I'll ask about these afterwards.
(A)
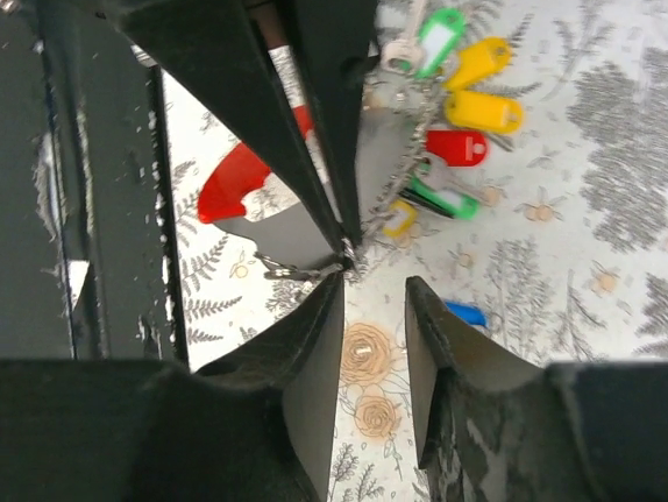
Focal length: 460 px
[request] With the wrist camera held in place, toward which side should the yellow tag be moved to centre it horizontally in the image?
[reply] left
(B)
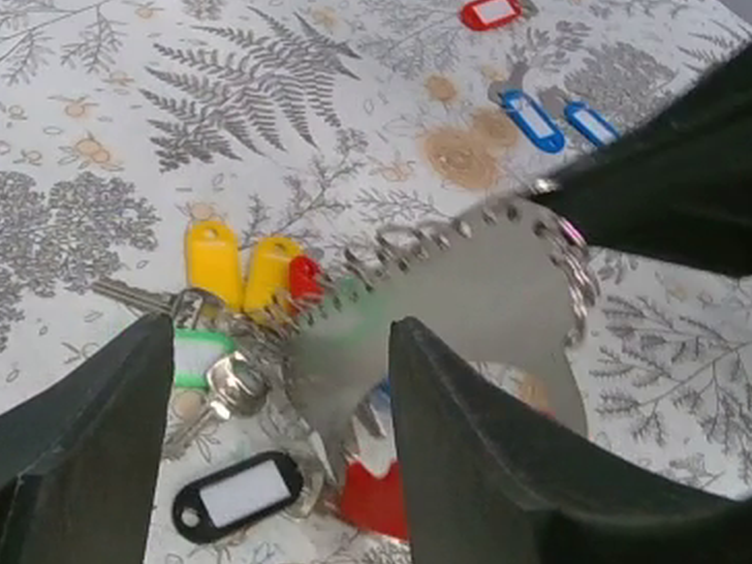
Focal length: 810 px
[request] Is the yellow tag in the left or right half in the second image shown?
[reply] left
